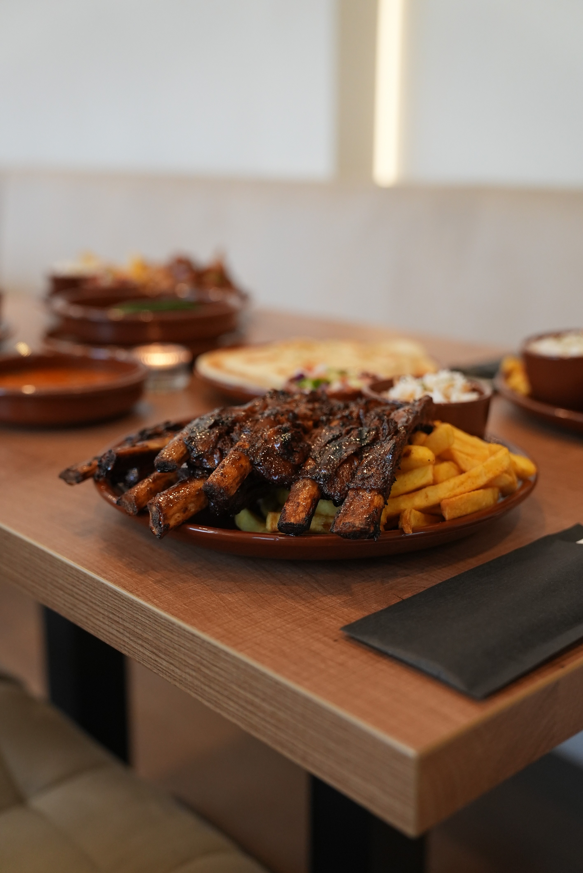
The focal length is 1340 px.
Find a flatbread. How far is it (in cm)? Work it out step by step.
Pixel: (311, 356)
Endpoints: (195, 367), (428, 356)
Size in the image = √((428 - 195)² + (367 - 356)²) = 233 px
Physical size ≈ 22.0 cm
Distance = focal length × physical size / size in the image = 1340 × 22.0 / 233 = 126.5 cm
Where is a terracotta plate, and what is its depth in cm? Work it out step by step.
Pixel: (329, 541)
Endpoints: (109, 503), (531, 489)
Size in the image = √((531 - 109)² + (503 - 489)²) = 422 px
Physical size ≈ 25.3 cm
Distance = focal length × physical size / size in the image = 1340 × 25.3 / 422 = 80.3 cm
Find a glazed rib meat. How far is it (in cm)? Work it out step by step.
Pixel: (265, 462)
Endpoints: (64, 477), (404, 446)
Size in the image = √((404 - 64)² + (477 - 446)²) = 341 px
Physical size ≈ 20.8 cm
Distance = focal length × physical size / size in the image = 1340 × 20.8 / 341 = 81.7 cm
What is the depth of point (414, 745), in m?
0.654
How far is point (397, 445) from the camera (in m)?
0.796
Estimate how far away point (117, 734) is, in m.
1.411
